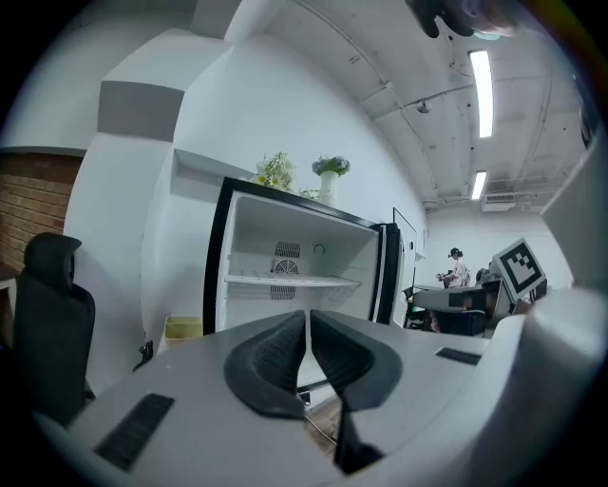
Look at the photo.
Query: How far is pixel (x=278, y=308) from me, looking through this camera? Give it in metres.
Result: About 0.441 metres
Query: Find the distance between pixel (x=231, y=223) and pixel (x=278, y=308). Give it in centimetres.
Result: About 33.8 centimetres
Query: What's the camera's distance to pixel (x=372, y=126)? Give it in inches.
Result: About 59.4 inches
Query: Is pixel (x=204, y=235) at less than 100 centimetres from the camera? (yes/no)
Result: Yes
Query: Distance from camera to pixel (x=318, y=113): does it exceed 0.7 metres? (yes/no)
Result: Yes
